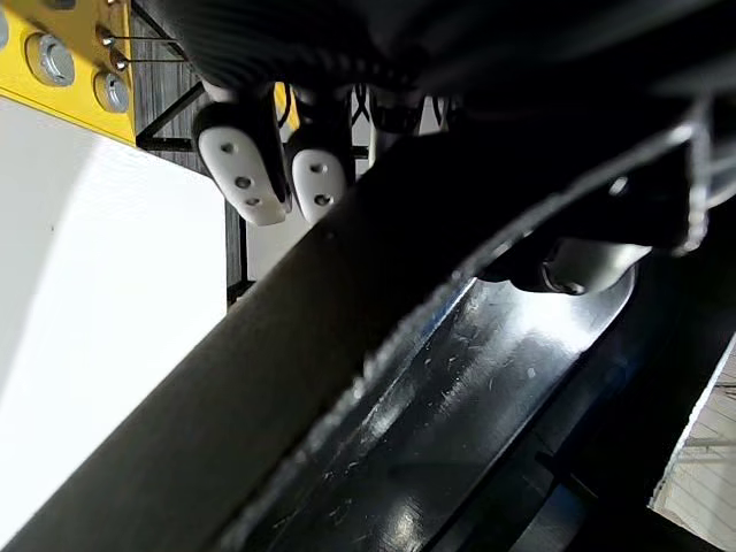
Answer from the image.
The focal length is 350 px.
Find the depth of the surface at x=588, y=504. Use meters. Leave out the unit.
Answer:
0.195
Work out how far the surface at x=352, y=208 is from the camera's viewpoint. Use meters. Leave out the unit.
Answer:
0.065
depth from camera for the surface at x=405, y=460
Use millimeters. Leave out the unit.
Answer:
151
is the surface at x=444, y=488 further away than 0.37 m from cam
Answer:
No.
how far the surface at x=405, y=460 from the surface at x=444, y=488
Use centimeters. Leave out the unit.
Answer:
3.6
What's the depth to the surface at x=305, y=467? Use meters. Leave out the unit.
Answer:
0.046
